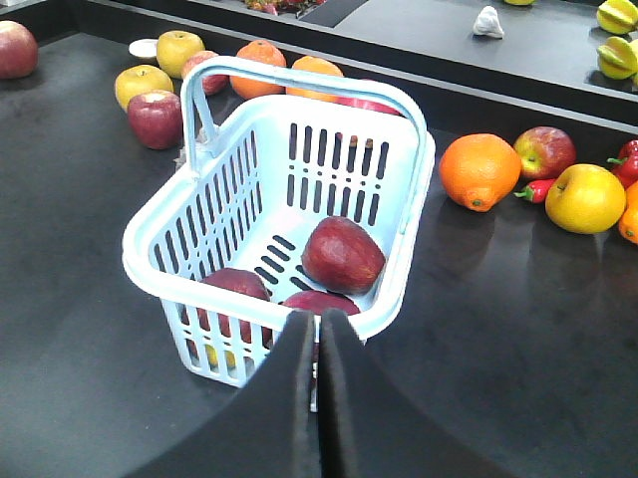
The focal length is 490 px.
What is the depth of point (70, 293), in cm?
49.5
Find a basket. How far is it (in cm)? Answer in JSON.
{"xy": [284, 164], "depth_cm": 54.7}
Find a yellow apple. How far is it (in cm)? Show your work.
Location: (143, 79)
Endpoints: (114, 94), (166, 73)
Size in the image = √((166 - 114)² + (94 - 73)²) = 56 px
Physical size ≈ 8.0 cm
Depth = focal length × physical size / size in the image = 490 × 8.0 / 56 = 70.0 cm
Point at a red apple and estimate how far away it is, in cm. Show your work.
Location: (18, 45)
Endpoints: (18, 23), (18, 77)
Size in the image = 77 - 23 = 54 px
Physical size ≈ 8.5 cm
Depth = focal length × physical size / size in the image = 490 × 8.5 / 54 = 77.1 cm
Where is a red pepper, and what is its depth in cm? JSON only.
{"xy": [534, 193], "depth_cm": 63.6}
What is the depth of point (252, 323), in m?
0.34
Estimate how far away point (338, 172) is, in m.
0.54
